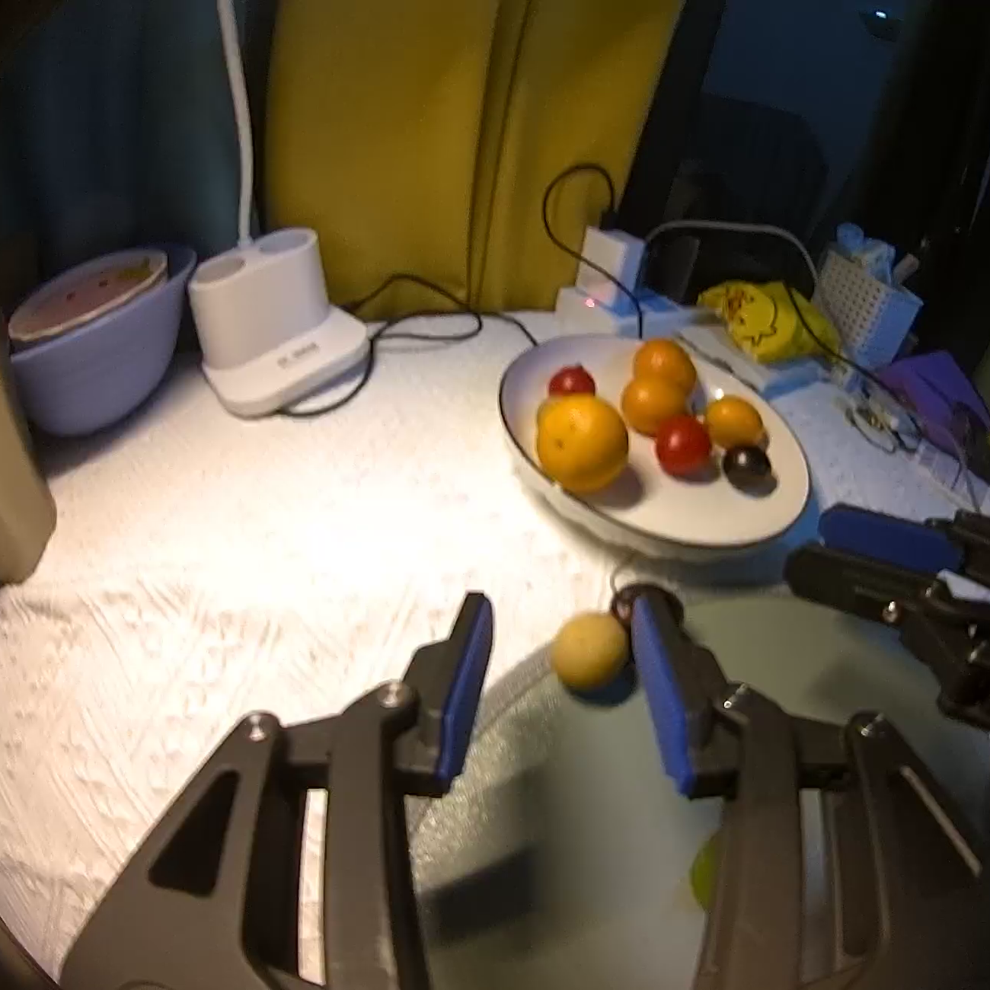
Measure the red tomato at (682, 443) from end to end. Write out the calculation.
Real size ≈ 3.0 cm
Edge pixels: (676, 417), (690, 474)
Apparent size = √((690 - 676)² + (474 - 417)²) = 59 px
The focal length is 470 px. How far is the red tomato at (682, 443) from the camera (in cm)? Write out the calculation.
Depth = focal length · real size / apparent size = 470 · 3.0 / 59 = 23.9 cm
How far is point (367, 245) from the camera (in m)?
0.276
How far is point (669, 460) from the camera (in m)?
0.233
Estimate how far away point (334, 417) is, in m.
0.234
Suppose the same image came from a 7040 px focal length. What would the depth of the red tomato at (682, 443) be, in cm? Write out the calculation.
Depth = focal length · real size / apparent size = 7040 · 3.0 / 59 = 358.0 cm
